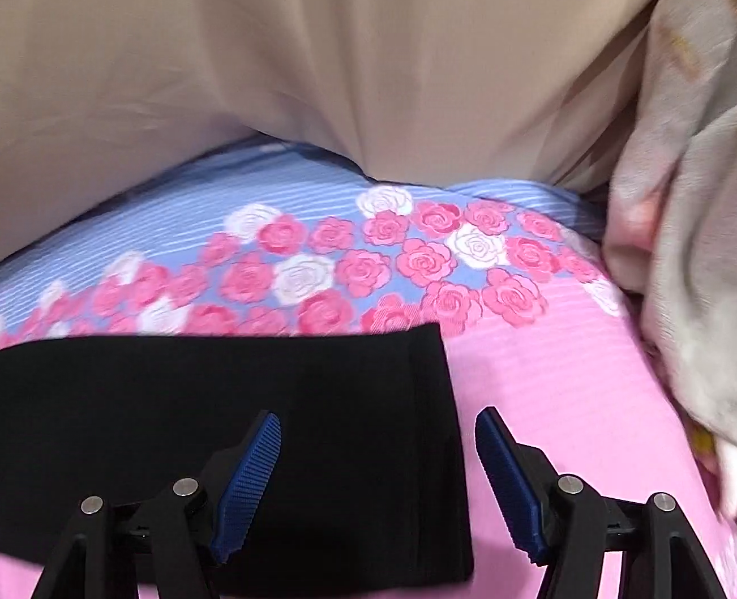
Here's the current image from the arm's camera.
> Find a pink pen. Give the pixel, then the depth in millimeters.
pink pen not found
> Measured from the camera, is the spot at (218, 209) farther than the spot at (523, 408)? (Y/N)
Y
